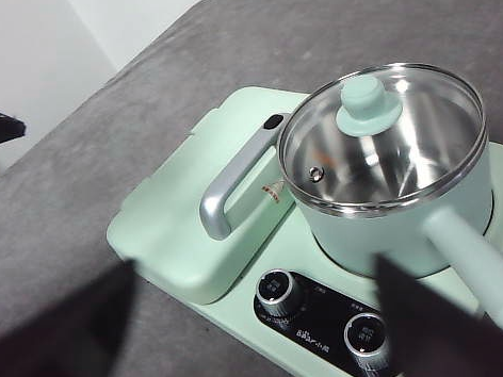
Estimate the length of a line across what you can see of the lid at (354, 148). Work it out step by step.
Physical size ≈ 15.2 cm
Edge pixels: (284, 172), (482, 106)
Apparent size = √((482 - 284)² + (172 - 106)²) = 209 px
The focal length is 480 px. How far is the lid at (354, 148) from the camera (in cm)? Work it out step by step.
Depth = focal length · physical size / apparent size = 480 · 15.2 / 209 = 34.9 cm
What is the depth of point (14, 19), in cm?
138.7
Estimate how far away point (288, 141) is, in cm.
40.3
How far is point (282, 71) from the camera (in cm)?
75.8
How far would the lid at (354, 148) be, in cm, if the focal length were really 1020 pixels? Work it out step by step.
Depth = focal length · physical size / apparent size = 1020 · 15.2 / 209 = 74.2 cm
